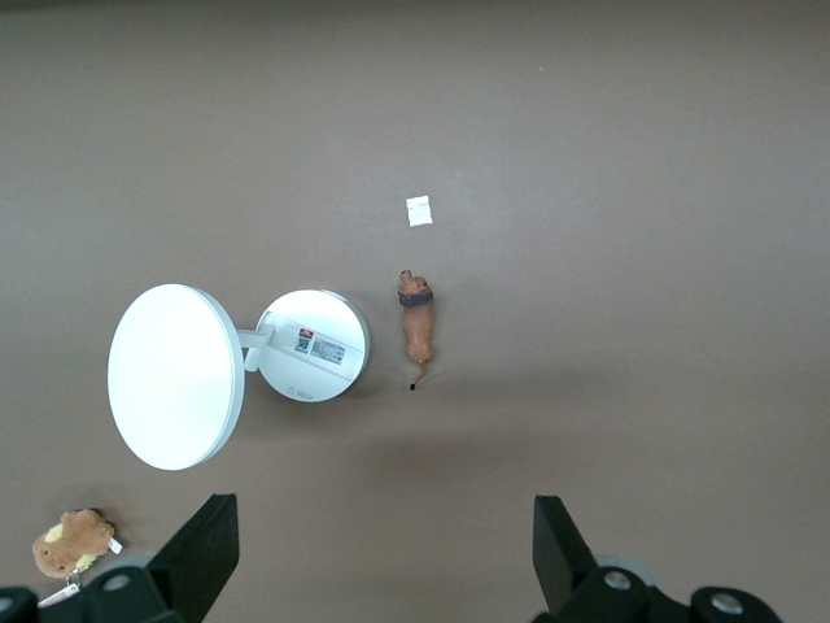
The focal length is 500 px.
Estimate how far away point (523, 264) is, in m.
0.53
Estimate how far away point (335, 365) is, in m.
0.52
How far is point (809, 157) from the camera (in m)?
0.51
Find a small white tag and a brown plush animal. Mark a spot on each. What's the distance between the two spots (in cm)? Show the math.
Small white tag: at (419, 210), depth ~ 53.6 cm
Brown plush animal: at (73, 541), depth ~ 55.2 cm
Offset in the image plane ~ 52.7 cm
Depth offset = 55.2 - 53.6 = 1.6 cm
Total distance = sqrt(offset in the image plane**2 + depth offset**2) = sqrt(52.7**2 + 1.6**2) = 52.7 cm
